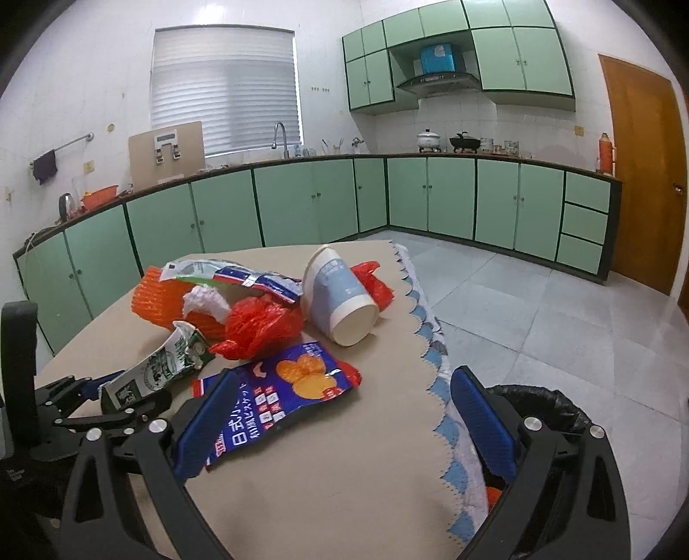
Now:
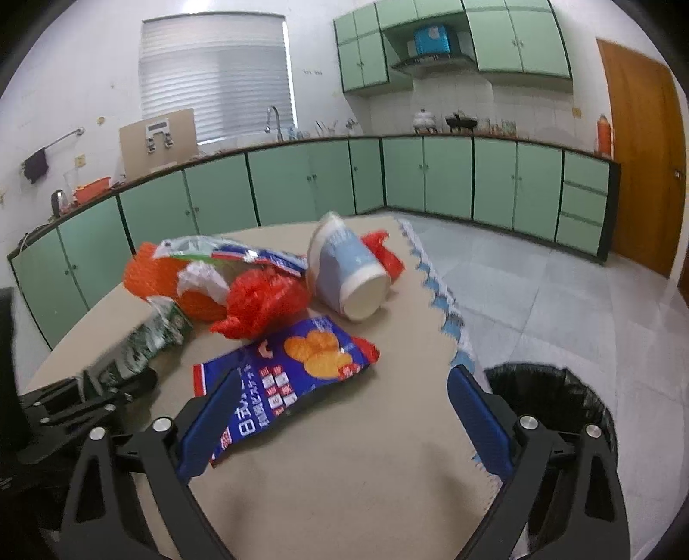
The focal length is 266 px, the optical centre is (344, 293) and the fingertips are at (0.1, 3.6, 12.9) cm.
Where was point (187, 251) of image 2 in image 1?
[192, 274]
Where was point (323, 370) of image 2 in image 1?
[310, 391]
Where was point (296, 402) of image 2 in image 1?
[284, 419]
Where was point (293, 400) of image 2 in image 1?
[281, 417]
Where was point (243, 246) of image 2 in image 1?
[243, 270]
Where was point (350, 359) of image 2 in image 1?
[335, 383]
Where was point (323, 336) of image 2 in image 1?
[312, 360]
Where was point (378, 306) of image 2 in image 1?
[367, 333]
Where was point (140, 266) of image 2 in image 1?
[147, 288]
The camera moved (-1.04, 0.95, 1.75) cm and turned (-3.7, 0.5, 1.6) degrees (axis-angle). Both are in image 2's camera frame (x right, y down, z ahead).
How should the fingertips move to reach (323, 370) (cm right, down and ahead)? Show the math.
Same point in image 1: (310, 391)
Lens distortion: too large to triangulate
Estimated depth ≈ 16.4 cm
Right of the camera ≈ -1.3 cm
Down from the camera ≈ 4.9 cm
From the fingertips = (right, down, depth) - fingertips = (-1.3, 4.9, 16.4) - (0.1, 3.6, 12.9) = (-1.4, 1.3, 3.5) cm
If I closed now, would that point be between the fingertips? no
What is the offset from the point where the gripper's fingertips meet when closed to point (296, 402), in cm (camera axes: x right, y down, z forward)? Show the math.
Same point in image 1: (284, 419)
Lens distortion: too large to triangulate
Estimated depth ≈ 14.8 cm
Right of the camera ≈ -2.9 cm
Down from the camera ≈ 6.5 cm
From the fingertips = (right, down, depth) - fingertips = (-2.9, 6.5, 14.8) - (0.1, 3.6, 12.9) = (-3.0, 2.9, 1.9) cm
If I closed now, would that point be between the fingertips? no
